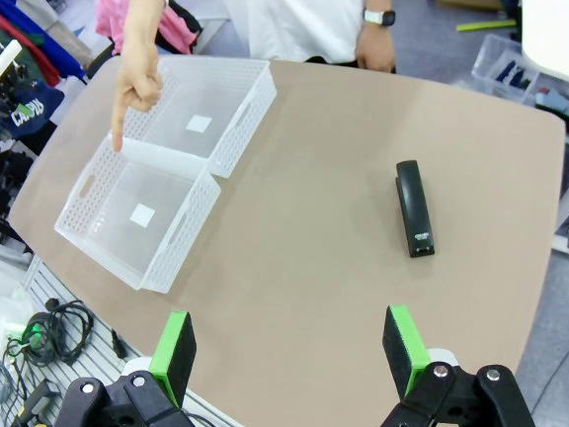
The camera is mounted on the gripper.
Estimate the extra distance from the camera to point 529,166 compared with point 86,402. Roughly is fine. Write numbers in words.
thirty-five centimetres
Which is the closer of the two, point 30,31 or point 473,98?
point 473,98
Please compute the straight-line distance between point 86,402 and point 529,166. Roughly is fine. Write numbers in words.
fifty-five centimetres
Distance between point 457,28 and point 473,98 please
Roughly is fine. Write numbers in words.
one hundred sixty-seven centimetres
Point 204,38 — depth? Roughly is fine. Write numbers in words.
two hundred forty-seven centimetres
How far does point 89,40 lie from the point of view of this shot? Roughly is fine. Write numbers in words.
three hundred forty centimetres
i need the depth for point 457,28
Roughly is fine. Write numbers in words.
one hundred seventy-three centimetres
